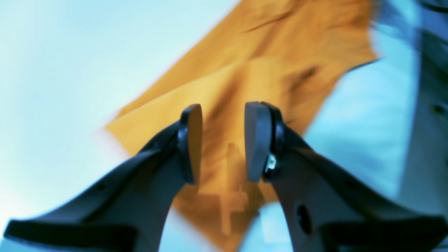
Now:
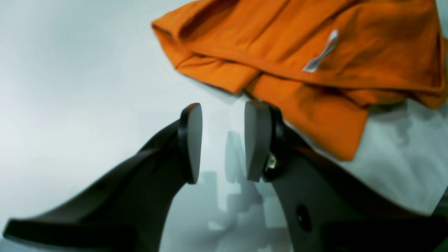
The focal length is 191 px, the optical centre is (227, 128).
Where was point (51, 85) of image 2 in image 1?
out of view
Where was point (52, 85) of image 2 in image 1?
out of view
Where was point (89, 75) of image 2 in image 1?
out of view
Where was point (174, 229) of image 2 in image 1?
out of view
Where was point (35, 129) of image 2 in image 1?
out of view
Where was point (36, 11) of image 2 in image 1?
out of view
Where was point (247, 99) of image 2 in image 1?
hidden
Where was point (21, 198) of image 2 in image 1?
out of view
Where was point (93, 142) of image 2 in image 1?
out of view
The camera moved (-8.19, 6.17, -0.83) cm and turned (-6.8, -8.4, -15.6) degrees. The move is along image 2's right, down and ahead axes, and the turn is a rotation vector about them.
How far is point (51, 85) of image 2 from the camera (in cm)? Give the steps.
Match in image 1: out of view, so can't triangulate
Depth ~ 17.4 cm
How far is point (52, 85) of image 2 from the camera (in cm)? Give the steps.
Match in image 1: out of view, so can't triangulate
Depth ~ 17.4 cm
